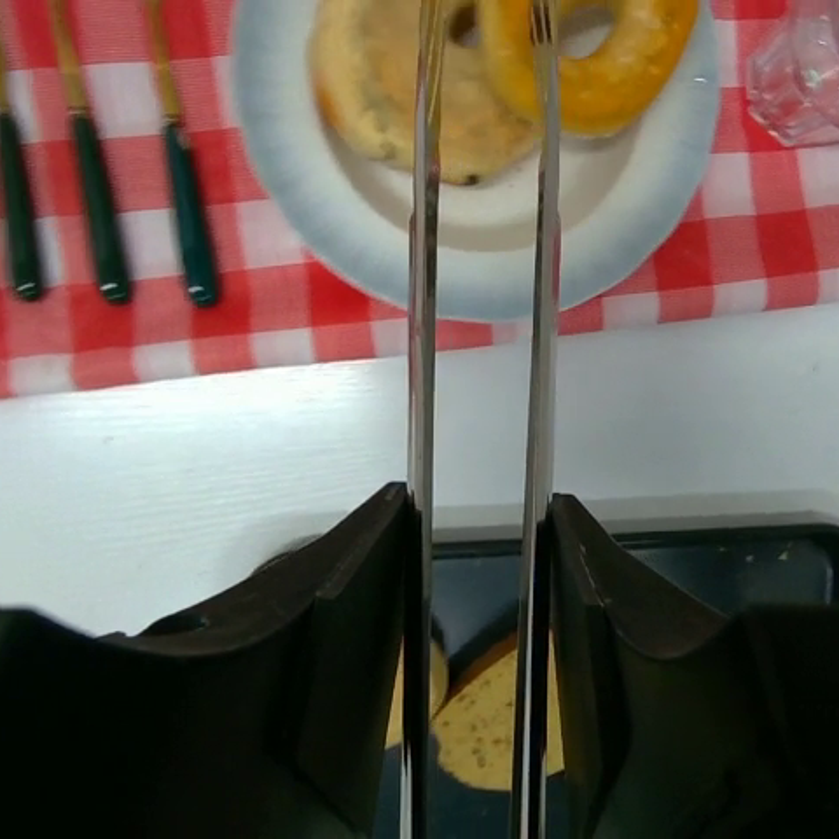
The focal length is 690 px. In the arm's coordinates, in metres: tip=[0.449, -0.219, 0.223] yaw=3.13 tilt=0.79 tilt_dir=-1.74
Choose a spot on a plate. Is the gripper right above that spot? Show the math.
Plate: pixel (628, 184)
Where the gripper would land: (434, 418)
Offset right in the picture ≈ 0.087 m
Offset up in the picture ≈ 0.110 m
Picture right, in the arm's axes = (cos(yaw), sin(yaw)) = (cos(3.13), sin(3.13)) = (-1.000, 0.012)
Picture up, in the arm's axes = (-sin(yaw), cos(yaw)) = (-0.012, -1.000)
Move = offset right × picture right + offset up × picture up = 0.087 × (-1.000, 0.012) + 0.110 × (-0.012, -1.000) = (-0.088, -0.109) m
New position = tip + move = (0.449, -0.219) + (-0.088, -0.109) = (0.361, -0.328) m
Distance to move = √((-0.088)² + (-0.109)²) = 0.140 m
Lined up (within 0.02 m)? 0.140 ≥ 0.02, so no
